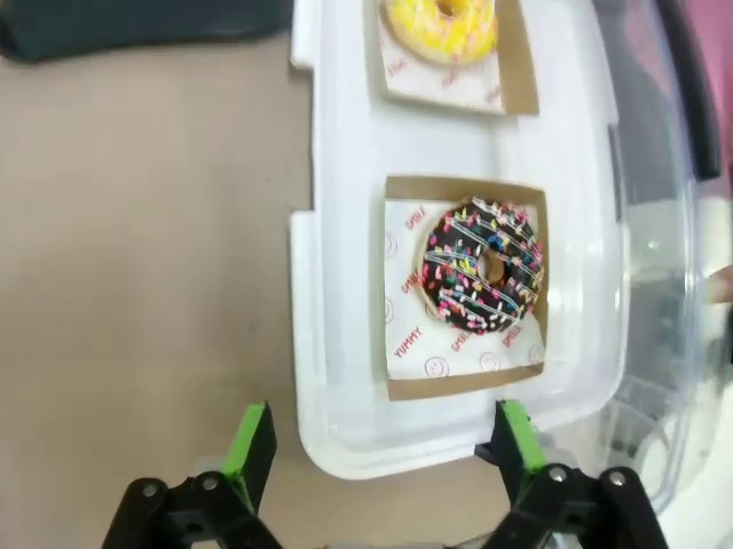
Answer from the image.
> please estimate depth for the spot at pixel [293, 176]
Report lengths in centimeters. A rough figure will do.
26 centimeters
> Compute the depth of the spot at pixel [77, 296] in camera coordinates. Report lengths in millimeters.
238 millimeters
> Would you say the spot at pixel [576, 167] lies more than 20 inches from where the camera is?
nope
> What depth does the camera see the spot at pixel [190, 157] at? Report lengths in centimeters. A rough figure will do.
25 centimeters
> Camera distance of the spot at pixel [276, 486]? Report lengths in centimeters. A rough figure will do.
26 centimeters
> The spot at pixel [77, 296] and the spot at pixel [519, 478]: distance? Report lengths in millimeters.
276 millimeters
